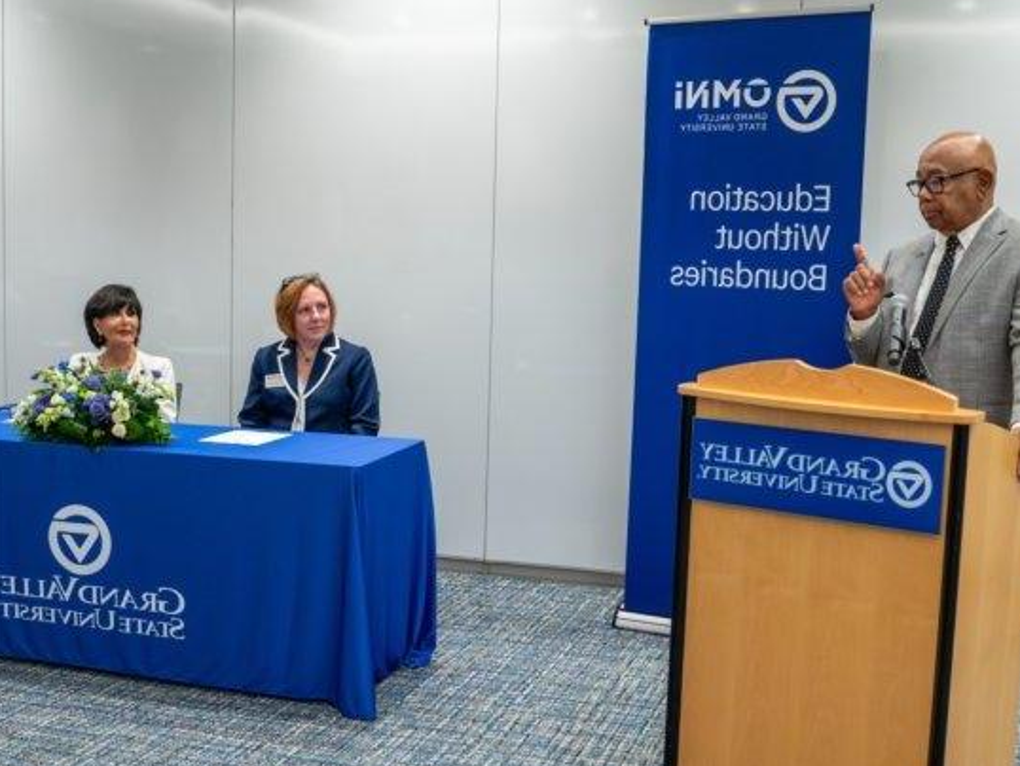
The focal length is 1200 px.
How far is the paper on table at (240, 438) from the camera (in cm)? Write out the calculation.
Edge pixels: (200, 440), (289, 436)
True size ≈ 30.8 cm
Size in pixels = sqrt((289 - 200)^2 + (440 - 436)^2) = 89 px
Distance = focal length * true size / size in pixels = 1200 * 30.8 / 89 = 415.3 cm
